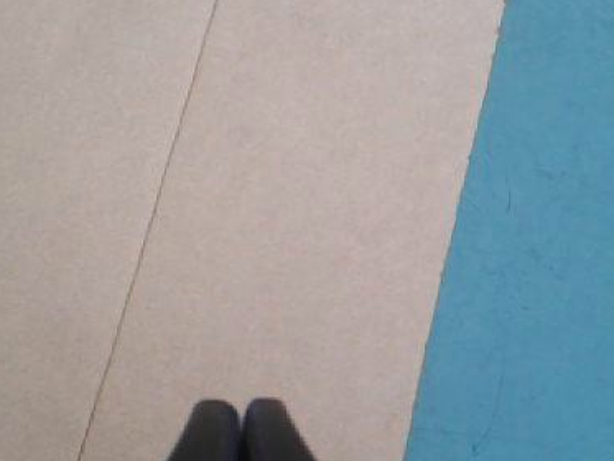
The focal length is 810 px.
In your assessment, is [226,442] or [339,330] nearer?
[226,442]

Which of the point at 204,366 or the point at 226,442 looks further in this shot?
the point at 204,366

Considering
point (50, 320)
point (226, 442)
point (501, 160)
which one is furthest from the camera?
point (501, 160)

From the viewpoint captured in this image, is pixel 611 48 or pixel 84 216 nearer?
pixel 84 216

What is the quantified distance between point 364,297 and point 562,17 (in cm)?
12.7

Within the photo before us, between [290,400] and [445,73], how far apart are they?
5.00 inches

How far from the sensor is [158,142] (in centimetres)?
27.2

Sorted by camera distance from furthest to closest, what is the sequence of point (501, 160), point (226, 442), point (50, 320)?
point (501, 160), point (50, 320), point (226, 442)

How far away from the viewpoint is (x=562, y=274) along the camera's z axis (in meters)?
0.287

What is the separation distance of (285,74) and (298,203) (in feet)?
0.151

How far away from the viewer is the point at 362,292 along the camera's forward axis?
27.4cm

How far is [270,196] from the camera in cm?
27.5

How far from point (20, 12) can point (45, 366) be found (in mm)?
121

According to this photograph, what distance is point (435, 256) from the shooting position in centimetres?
28.1

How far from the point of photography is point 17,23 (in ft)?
0.889

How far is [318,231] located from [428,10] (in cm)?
9.1

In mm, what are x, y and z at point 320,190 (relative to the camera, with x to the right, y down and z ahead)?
(4, -14, 278)

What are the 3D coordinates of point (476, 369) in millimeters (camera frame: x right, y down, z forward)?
(56, 46, 276)

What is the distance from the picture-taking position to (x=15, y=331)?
251mm

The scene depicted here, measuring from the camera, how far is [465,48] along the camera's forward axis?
0.977ft

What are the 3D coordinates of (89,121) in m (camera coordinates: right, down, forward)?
(-0.073, -0.037, 0.269)

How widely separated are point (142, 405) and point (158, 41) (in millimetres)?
124

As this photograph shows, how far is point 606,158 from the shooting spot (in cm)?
29.8
